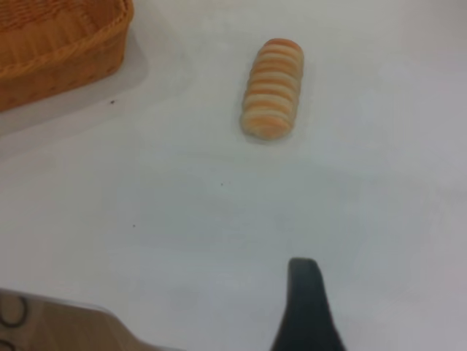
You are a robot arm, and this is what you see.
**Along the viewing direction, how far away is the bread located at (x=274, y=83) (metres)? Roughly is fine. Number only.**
0.51

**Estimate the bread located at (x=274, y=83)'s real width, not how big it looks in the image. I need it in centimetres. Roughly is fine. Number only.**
6

